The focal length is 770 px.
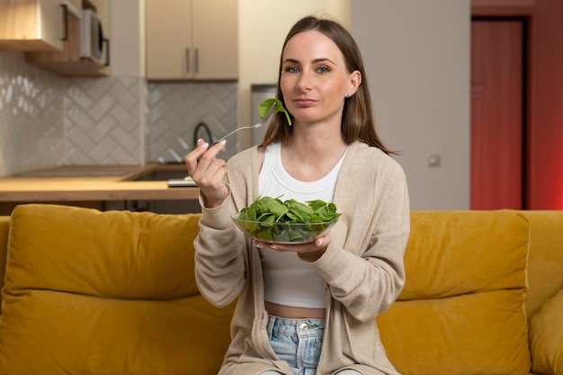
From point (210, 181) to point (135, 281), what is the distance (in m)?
0.68

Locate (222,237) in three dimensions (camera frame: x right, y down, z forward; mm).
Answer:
(-130, 112, 1710)

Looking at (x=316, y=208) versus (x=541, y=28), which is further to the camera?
(x=541, y=28)

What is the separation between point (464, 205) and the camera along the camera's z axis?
4.86m

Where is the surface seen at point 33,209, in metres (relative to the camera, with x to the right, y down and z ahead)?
(-0.71, 0.06, 2.22)

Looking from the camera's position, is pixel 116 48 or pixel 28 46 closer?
pixel 28 46

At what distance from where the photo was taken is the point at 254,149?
192 centimetres

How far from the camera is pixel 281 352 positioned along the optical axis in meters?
1.74

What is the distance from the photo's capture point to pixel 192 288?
2.16 metres

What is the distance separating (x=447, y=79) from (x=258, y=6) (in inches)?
89.0

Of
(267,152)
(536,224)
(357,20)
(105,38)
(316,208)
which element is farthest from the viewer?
(105,38)

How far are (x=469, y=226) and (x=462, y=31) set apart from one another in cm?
282

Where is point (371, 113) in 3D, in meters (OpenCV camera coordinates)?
(0.23, -0.19, 1.96)

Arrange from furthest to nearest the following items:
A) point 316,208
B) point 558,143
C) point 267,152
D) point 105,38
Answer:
1. point 558,143
2. point 105,38
3. point 267,152
4. point 316,208

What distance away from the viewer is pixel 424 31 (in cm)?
475

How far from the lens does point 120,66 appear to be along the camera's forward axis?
19.0ft

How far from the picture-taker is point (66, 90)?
5.85m

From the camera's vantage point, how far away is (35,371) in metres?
2.11

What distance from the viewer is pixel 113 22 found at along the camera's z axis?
5.67m

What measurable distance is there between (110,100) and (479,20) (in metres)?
3.67

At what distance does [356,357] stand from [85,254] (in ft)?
2.87

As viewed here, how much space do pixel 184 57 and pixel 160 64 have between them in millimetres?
201

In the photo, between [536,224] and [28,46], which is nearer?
[536,224]
